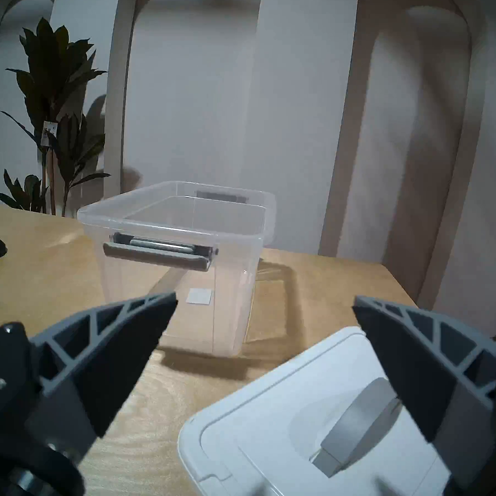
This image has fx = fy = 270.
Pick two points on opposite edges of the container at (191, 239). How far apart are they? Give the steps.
Real size ≈ 16.5 cm
Opposite edges: (96, 255), (255, 275)
Size in the image = √((255 − 96)² + (275 − 255)²) = 160 px
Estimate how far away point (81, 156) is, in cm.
139.1
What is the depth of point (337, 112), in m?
1.375
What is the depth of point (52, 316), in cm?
33.3
